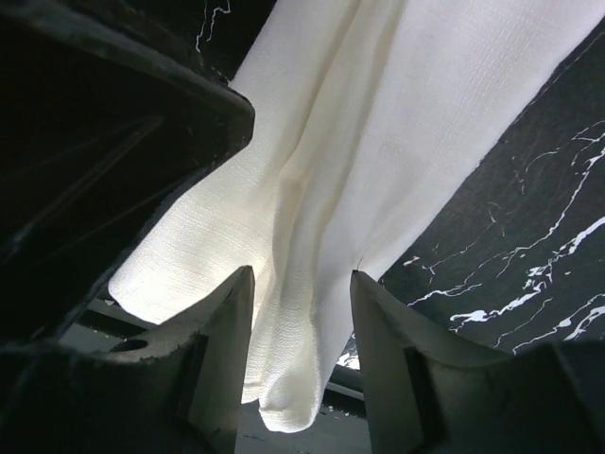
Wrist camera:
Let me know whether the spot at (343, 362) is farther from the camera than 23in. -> No.
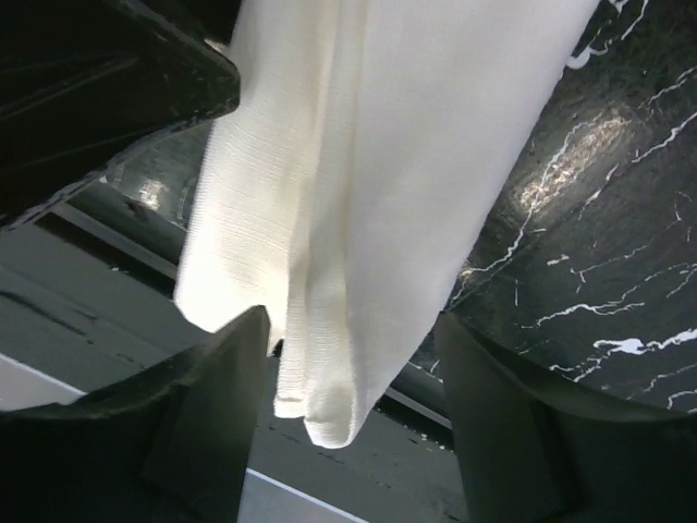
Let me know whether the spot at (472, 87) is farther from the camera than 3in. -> Yes.
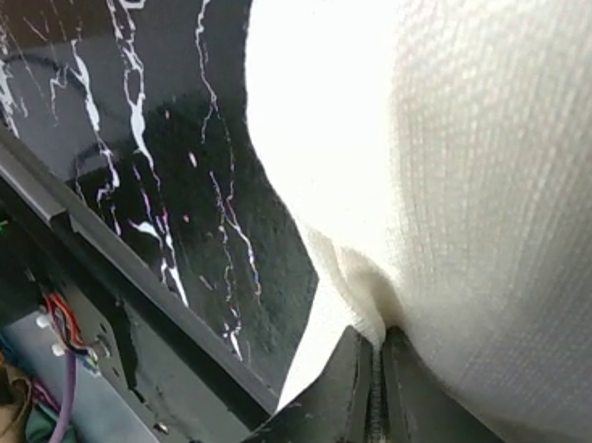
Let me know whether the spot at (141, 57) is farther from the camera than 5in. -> Yes.
